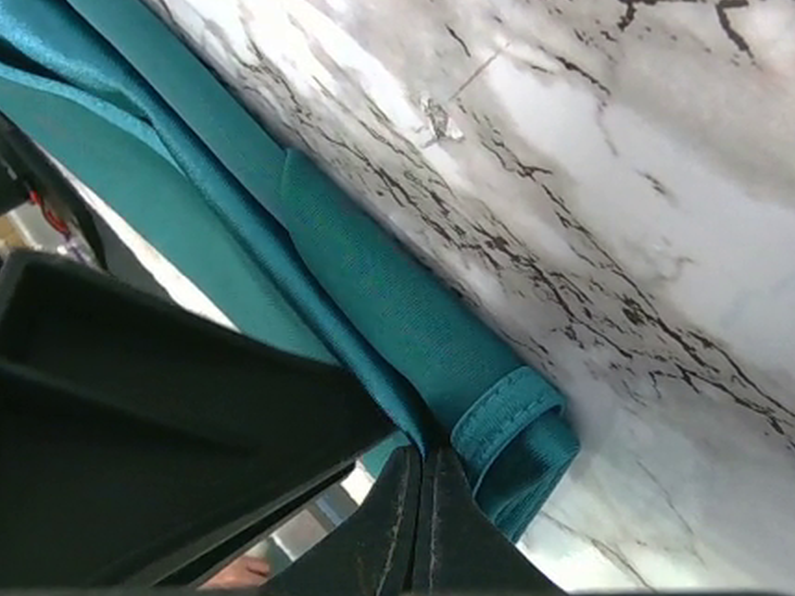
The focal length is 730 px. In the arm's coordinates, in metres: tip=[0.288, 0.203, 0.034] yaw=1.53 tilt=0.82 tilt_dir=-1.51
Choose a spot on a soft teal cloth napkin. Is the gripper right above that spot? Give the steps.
Soft teal cloth napkin: at (13, 2)
Spot straight below the gripper: (500, 403)
Offset right in the image ≈ -0.149 m
Offset up in the image ≈ 0.043 m
Image right, in the arm's axes = (cos(yaw), sin(yaw)) = (cos(1.53), sin(1.53)) = (0.041, 0.999)
Image up, in the arm's axes = (-sin(yaw), cos(yaw)) = (-0.999, 0.041)
Move = offset right × image right + offset up × image up = -0.149 × (0.041, 0.999) + 0.043 × (-0.999, 0.041) = (-0.049, -0.147) m
Goal = tip + move = (0.288, 0.203) + (-0.049, -0.147) = (0.239, 0.056) m
Distance to move = √((-0.049)² + (-0.147)²) = 0.155 m
Lined up (within 0.02 m)? 0.155 ≥ 0.02, so no
